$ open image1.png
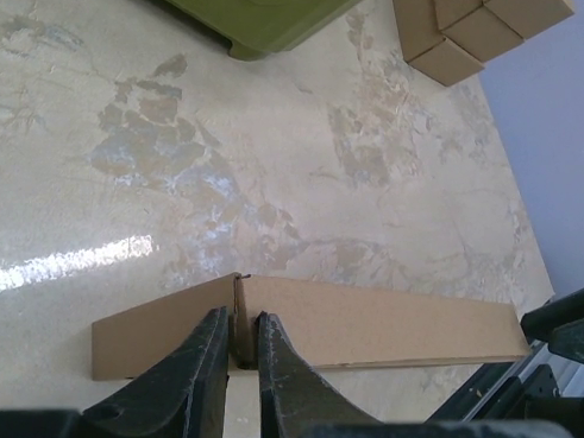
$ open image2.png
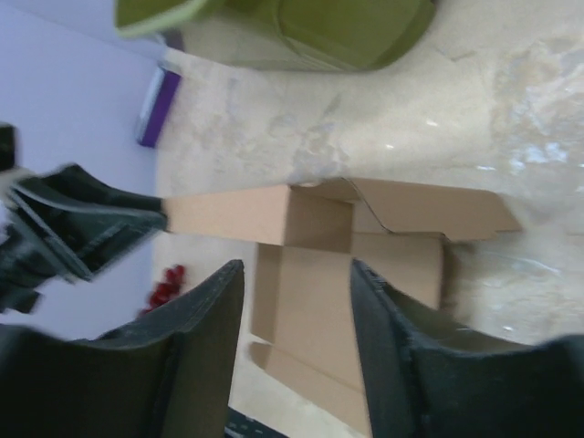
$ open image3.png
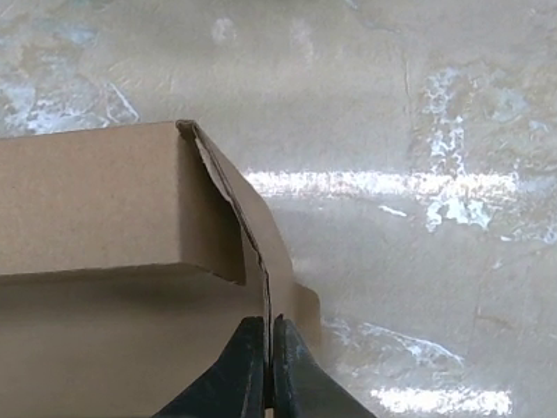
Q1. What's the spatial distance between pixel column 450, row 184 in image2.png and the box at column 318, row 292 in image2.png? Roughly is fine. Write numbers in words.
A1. Sixteen centimetres

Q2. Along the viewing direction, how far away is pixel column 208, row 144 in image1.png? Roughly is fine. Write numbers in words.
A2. Thirty-three centimetres

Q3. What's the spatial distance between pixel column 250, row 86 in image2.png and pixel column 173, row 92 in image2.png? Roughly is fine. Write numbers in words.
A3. Thirty-two centimetres

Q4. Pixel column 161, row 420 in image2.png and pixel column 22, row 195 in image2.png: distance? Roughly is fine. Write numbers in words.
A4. Thirty centimetres

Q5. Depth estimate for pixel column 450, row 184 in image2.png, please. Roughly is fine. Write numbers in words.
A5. Twenty-five centimetres

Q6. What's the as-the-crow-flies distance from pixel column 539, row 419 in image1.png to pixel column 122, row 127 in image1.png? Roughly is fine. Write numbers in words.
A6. Forty-nine centimetres

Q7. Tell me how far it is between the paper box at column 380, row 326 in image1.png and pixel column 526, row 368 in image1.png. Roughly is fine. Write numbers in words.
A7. Forty-six centimetres

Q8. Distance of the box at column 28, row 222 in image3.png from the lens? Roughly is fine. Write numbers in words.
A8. Eleven centimetres

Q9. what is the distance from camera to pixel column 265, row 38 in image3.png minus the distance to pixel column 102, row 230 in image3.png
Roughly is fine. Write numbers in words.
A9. Fifteen centimetres

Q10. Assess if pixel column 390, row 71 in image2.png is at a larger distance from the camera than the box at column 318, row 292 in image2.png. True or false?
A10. False

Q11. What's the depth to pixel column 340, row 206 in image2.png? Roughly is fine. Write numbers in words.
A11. Nineteen centimetres

